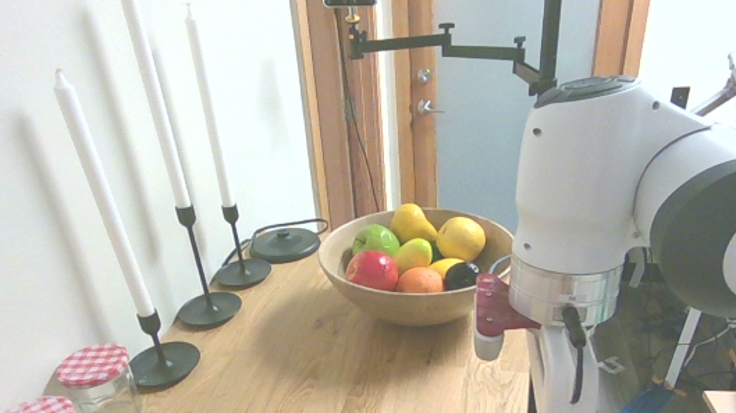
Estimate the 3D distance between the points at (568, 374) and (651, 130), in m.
0.179
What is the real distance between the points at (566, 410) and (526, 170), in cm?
17.7
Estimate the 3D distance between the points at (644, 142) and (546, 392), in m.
0.189
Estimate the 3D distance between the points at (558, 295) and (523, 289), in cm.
2.9
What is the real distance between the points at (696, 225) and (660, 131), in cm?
10.0
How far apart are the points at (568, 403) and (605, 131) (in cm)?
19.0
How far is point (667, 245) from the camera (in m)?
0.330
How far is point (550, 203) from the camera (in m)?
0.391
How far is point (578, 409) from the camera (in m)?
0.393
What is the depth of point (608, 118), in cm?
36.0
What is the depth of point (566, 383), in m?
0.390
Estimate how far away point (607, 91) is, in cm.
35.9
